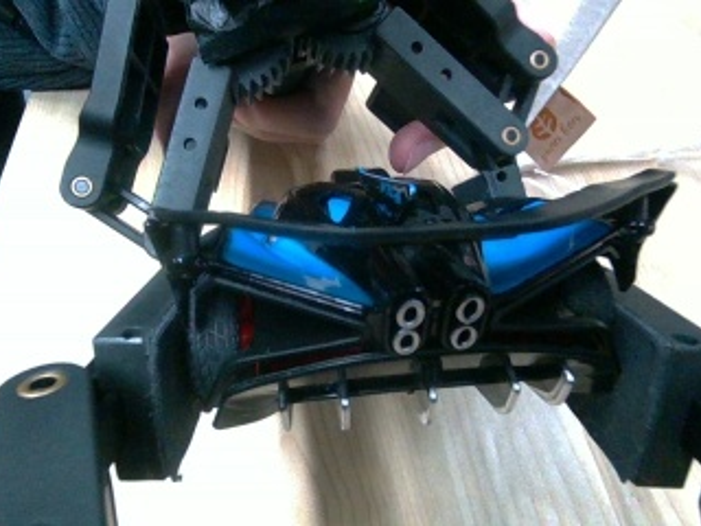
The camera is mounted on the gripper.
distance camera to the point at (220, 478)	15.2 centimeters.
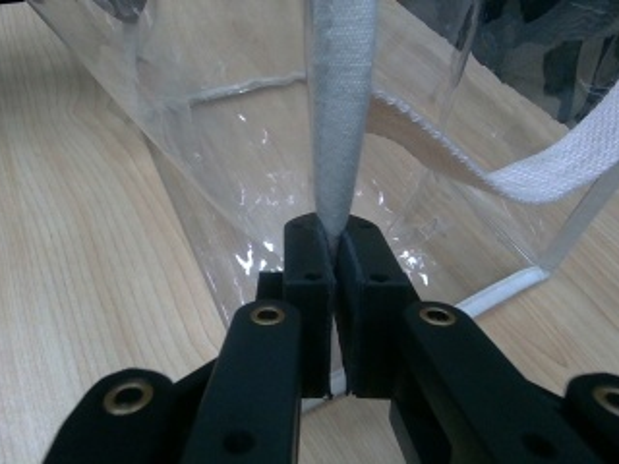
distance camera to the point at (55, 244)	23.8 centimeters.
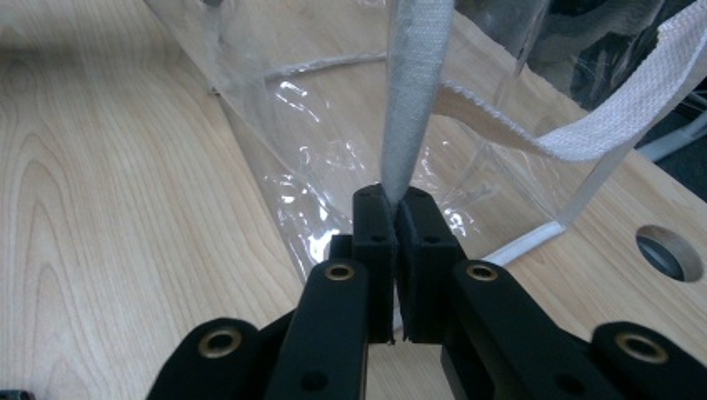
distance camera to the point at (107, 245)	22.2 centimeters.
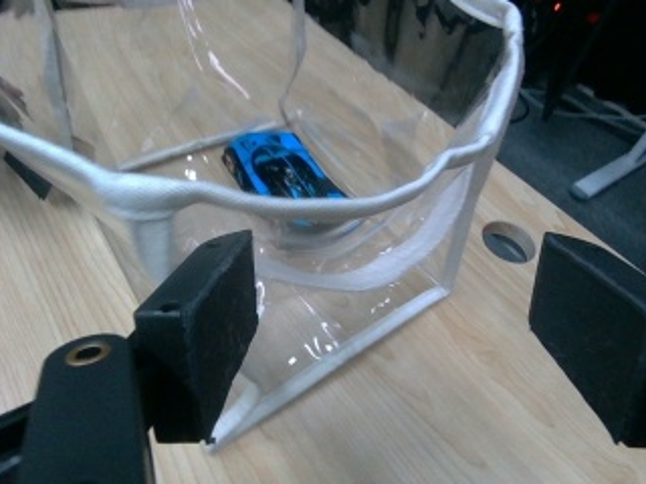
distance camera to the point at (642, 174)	151.8 centimeters.
